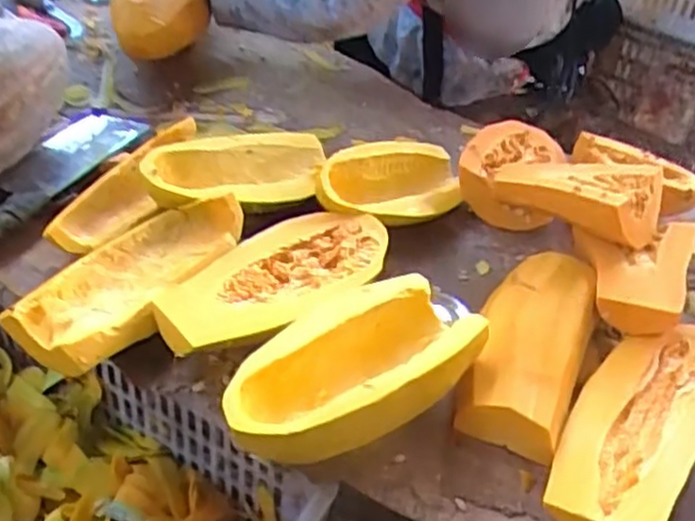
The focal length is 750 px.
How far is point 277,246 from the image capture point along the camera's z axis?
70.9 centimetres

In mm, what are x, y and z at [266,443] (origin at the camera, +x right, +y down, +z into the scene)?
(-59, 133, 545)

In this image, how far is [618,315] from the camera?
0.701 metres

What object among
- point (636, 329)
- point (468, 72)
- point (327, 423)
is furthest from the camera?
point (468, 72)

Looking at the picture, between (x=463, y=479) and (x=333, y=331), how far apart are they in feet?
0.506

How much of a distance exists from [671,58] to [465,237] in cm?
77.6

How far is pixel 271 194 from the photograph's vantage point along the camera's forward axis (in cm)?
77.3

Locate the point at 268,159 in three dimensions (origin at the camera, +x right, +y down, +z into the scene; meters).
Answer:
(-0.087, -0.111, 0.824)

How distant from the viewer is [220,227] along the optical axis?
28.36 inches

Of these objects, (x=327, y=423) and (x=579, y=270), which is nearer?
(x=327, y=423)

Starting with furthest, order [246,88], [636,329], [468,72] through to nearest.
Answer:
[468,72] → [246,88] → [636,329]

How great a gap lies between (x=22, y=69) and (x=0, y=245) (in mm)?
191

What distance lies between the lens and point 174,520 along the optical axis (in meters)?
0.688

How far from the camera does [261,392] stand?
0.593m

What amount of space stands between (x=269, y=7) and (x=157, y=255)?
44.2cm

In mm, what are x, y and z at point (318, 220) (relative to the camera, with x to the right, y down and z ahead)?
(-28, -39, 739)

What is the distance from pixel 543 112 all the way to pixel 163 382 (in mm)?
935

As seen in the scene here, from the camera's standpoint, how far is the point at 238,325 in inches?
24.47

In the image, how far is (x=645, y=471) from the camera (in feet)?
1.867

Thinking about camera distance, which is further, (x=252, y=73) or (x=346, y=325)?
(x=252, y=73)

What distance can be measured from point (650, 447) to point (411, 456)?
183mm

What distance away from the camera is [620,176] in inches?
30.73

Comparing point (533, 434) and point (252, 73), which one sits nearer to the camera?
point (533, 434)
